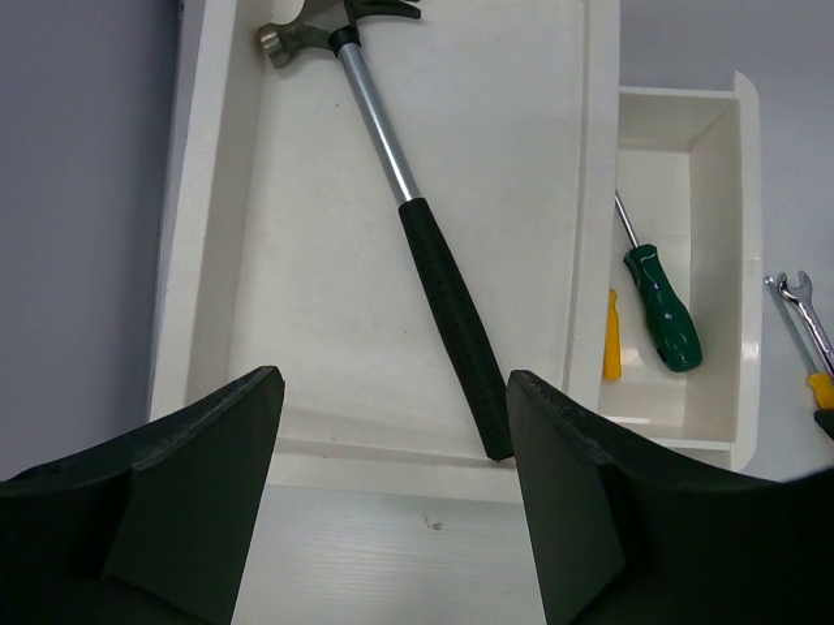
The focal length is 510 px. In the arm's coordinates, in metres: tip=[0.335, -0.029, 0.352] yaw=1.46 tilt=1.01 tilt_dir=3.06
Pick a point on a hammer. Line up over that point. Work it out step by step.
Hammer: pixel (326, 22)
Going straight down, the gripper lands at: (409, 381)
Offset right in the picture: about -0.041 m
Offset up in the picture: about 0.173 m
Picture right, in the arm's axes = (cos(yaw), sin(yaw)) = (cos(1.46), sin(1.46)) = (0.111, 0.994)
Picture up, in the arm's axes = (-sin(yaw), cos(yaw)) = (-0.994, 0.111)
Move = offset right * picture right + offset up * picture up = -0.041 * (0.111, 0.994) + 0.173 * (-0.994, 0.111) = (-0.177, -0.022) m
Goal = tip + move = (0.335, -0.029) + (-0.177, -0.022) = (0.158, -0.051) m
Distance to move = sqrt((-0.177)^2 + (-0.022)^2) = 0.178 m
Already lined up (within 0.02 m)? 0.178 >= 0.02, so no
